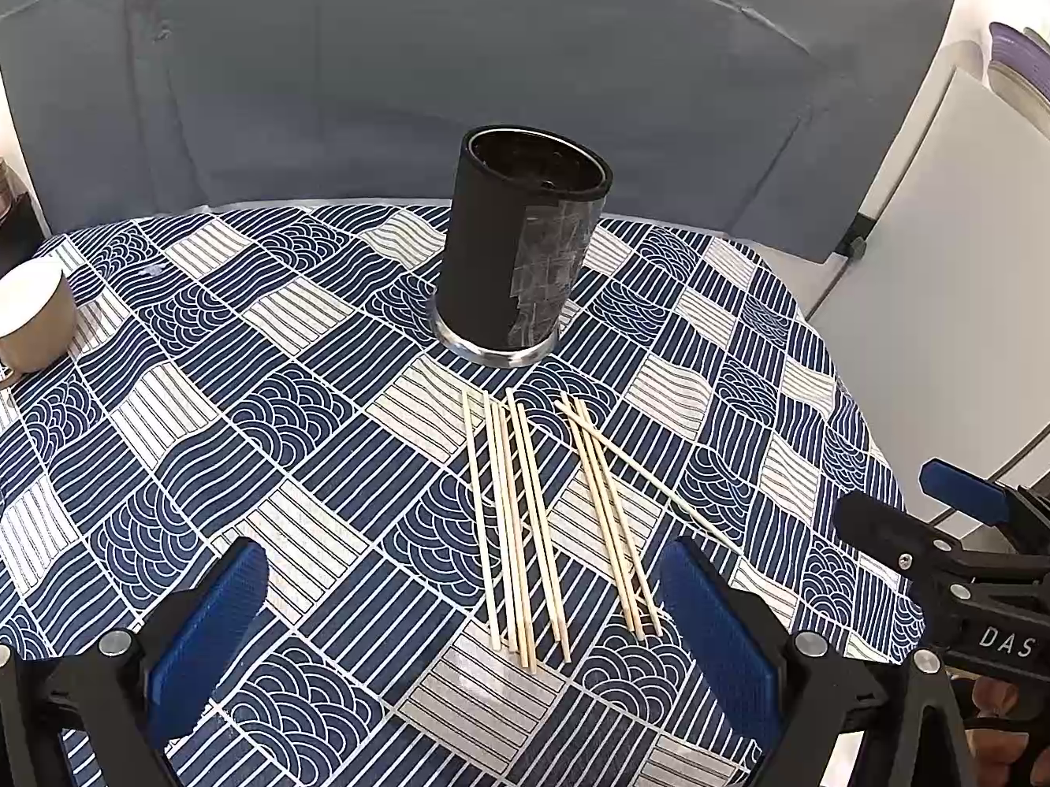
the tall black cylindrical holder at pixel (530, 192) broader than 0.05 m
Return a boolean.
true
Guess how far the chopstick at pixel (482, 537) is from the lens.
30.6 cm
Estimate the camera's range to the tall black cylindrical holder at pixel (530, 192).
27.3 cm
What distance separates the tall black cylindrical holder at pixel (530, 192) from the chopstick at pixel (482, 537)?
21.9 cm
